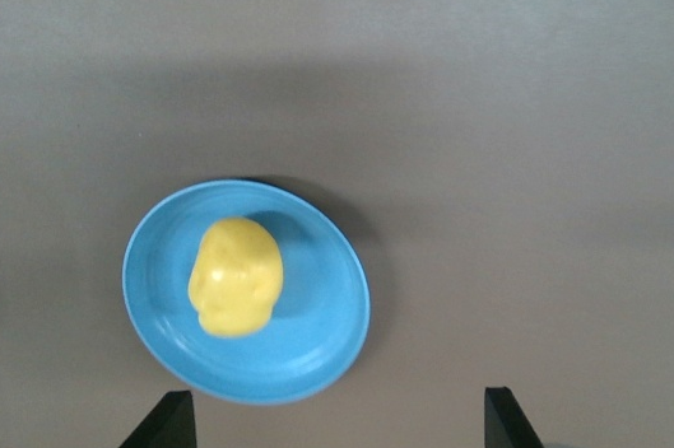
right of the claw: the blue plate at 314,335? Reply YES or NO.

NO

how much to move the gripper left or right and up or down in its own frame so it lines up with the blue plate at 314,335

Left by 0.036 m, then down by 0.066 m

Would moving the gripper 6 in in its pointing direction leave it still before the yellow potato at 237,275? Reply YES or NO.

YES

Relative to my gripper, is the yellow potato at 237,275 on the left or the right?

Left

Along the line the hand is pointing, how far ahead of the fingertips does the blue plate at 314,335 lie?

Roughly 0.245 m

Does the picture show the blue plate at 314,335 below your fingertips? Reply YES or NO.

NO

